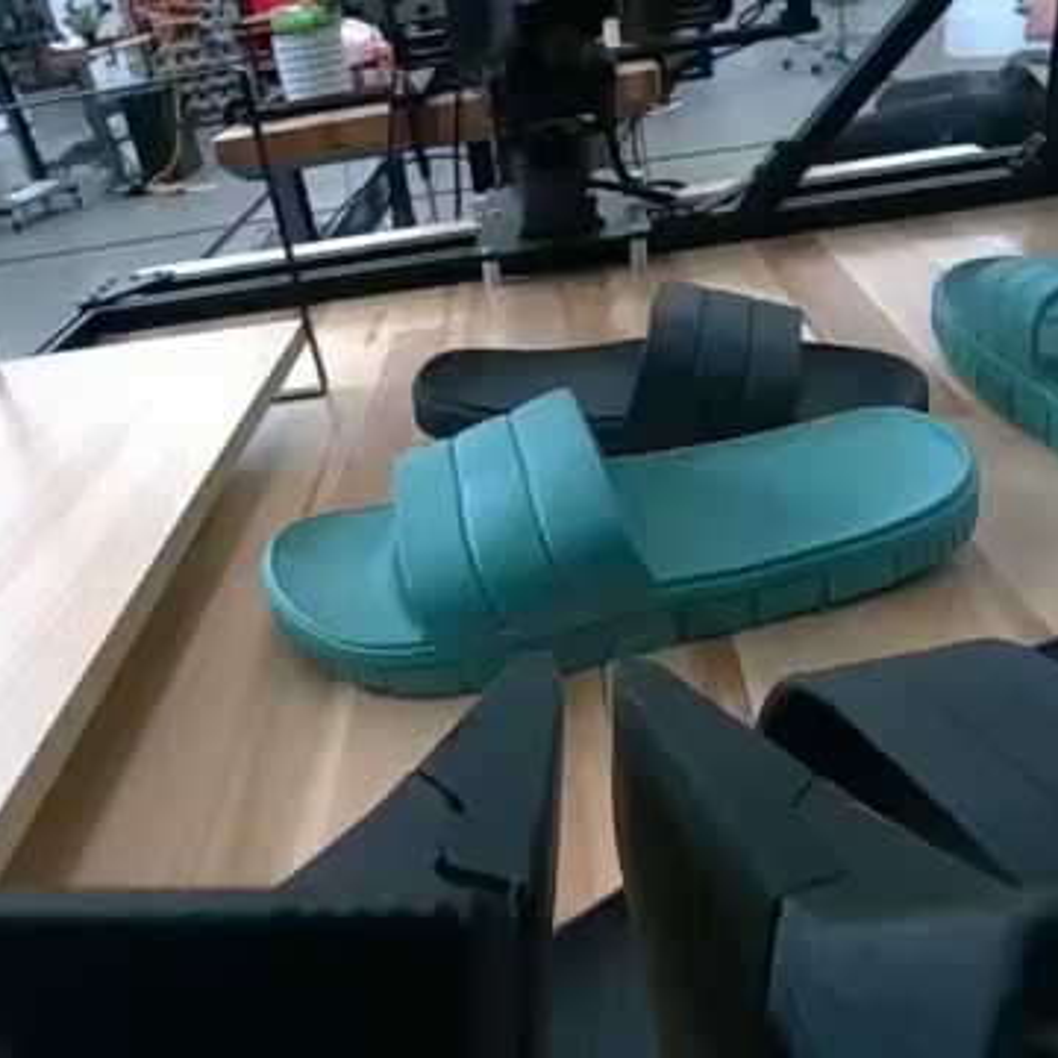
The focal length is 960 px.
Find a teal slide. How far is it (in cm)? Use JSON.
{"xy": [553, 548], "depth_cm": 30.3}
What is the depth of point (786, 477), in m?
0.349
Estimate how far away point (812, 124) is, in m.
0.659
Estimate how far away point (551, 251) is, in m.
0.686
